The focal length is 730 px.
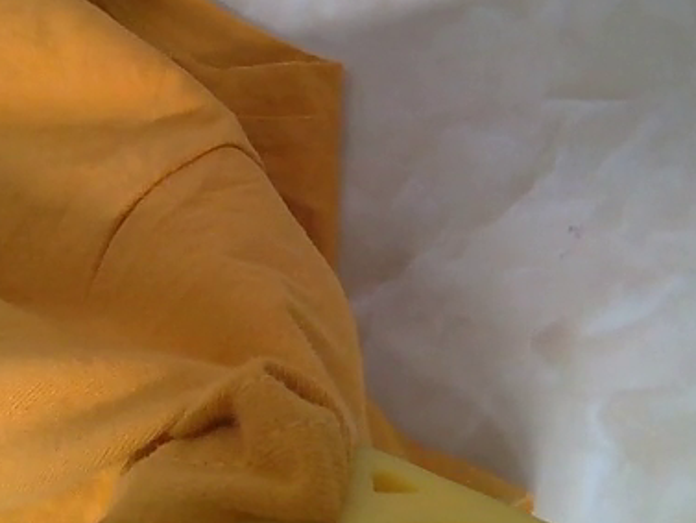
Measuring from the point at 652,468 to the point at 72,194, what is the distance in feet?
0.552

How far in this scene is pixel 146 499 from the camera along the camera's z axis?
73 millimetres

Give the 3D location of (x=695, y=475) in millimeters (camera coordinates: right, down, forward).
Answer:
(90, 55, 195)

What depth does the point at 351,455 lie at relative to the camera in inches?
3.50

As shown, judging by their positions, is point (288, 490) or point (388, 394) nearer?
point (288, 490)

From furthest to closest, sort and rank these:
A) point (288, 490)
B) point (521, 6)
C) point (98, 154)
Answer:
point (521, 6) → point (98, 154) → point (288, 490)

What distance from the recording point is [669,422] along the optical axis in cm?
19.7

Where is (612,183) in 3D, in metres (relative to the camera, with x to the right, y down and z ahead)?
(0.073, -0.022, 0.203)

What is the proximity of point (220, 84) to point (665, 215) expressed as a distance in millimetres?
136

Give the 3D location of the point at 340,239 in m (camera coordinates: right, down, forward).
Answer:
(-0.002, -0.007, 0.218)

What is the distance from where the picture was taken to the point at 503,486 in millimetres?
203

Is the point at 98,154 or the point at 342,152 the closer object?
the point at 98,154

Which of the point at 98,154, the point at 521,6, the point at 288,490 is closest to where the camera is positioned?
the point at 288,490

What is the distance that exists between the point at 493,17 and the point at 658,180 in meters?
0.066

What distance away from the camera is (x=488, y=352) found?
20.8 cm

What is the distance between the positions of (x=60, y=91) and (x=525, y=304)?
14.5cm

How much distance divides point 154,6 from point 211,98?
5.9 cm

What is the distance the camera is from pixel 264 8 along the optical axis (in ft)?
0.750

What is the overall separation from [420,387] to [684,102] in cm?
10.8

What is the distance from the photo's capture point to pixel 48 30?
0.664 feet

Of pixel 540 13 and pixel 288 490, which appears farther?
pixel 540 13

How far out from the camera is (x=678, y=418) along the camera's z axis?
196mm

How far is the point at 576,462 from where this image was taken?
20.1cm
